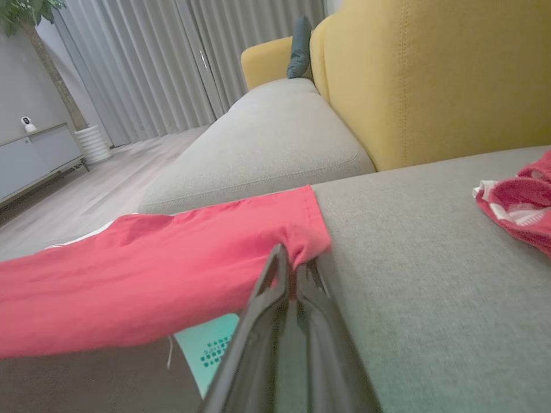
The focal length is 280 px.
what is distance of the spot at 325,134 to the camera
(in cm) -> 72
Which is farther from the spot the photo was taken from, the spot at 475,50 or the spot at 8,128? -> spot at 8,128
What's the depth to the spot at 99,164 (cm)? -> 320
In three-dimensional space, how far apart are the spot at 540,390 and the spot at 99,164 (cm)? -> 374
